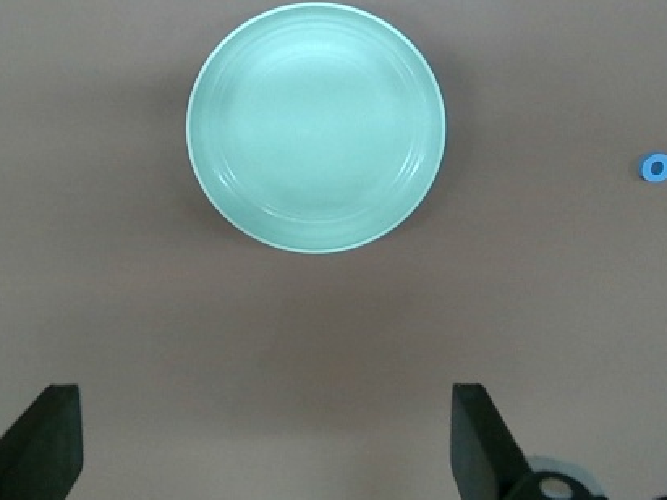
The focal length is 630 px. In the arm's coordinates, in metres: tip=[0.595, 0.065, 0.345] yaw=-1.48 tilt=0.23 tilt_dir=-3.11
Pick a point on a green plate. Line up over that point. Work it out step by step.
Green plate: at (319, 120)
Spot straight below the gripper: (299, 100)
Offset right in the image ≈ 0.016 m
Offset up in the image ≈ -0.015 m
Image right, in the arm's axes = (cos(yaw), sin(yaw)) = (cos(-1.48), sin(-1.48)) = (0.091, -0.996)
Image up, in the arm's axes = (-sin(yaw), cos(yaw)) = (0.996, 0.091)
Move = offset right · image right + offset up · image up = 0.016 · (0.091, -0.996) + (-0.015) · (0.996, 0.091) = (-0.013, -0.017) m
New position = tip + move = (0.595, 0.065) + (-0.013, -0.017) = (0.582, 0.048) m
Length of the move = √((-0.013)² + (-0.017)²) = 0.021 m
Already lined up (within 0.02 m)? 0.021 ≥ 0.02, so no
